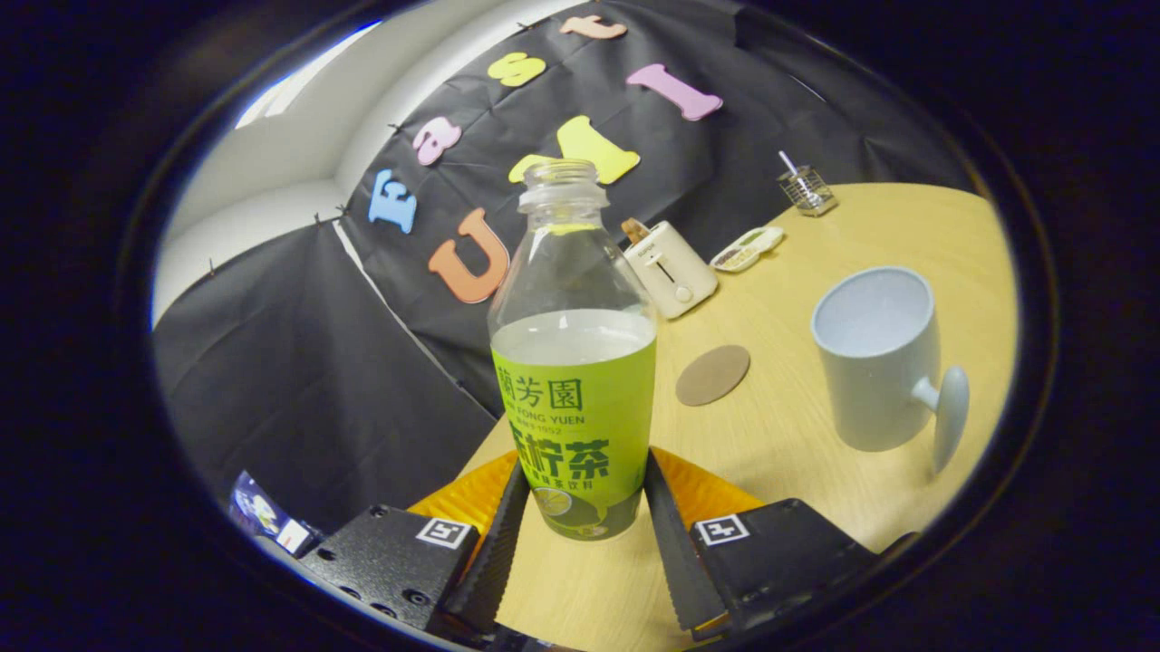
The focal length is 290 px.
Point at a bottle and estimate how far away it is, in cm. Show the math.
Pixel: (574, 313)
Edges: (494, 363), (655, 337)
Apparent size = √((655 - 494)² + (363 - 337)²) = 163 px
True size ≈ 5.5 cm
Distance from the camera = focal length × true size / apparent size = 290 × 5.5 / 163 = 9.8 cm
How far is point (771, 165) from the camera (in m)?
0.562
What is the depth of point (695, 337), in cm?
41.4
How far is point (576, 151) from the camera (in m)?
0.673
